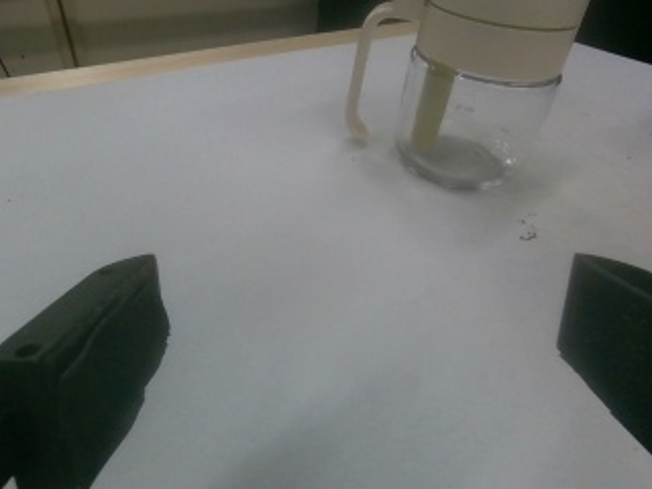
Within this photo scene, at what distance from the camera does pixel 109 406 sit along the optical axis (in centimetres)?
6.8

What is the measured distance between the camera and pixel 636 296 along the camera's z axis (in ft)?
0.22

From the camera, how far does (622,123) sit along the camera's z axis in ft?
1.23

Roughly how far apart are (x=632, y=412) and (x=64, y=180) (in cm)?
25.9

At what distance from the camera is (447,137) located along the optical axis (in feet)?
0.82

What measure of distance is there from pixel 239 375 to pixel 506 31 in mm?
195

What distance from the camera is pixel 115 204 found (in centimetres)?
22.4

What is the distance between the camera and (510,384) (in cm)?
16.6

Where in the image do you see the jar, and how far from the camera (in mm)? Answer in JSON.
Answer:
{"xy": [475, 123], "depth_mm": 241}

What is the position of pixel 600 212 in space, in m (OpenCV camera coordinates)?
(0.162, -0.019, 0.264)

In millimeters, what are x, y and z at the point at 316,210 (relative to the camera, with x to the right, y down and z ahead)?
(-5, -18, 236)

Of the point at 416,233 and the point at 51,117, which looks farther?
the point at 51,117

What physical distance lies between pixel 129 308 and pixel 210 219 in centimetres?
15.2

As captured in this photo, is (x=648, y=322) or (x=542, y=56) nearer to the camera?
(x=648, y=322)

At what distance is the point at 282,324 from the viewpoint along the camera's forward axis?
0.18 m

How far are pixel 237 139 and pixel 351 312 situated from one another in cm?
15.7

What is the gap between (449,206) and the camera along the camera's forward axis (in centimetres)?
25.2

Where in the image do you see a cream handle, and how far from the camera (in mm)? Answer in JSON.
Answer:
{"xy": [359, 70], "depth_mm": 267}
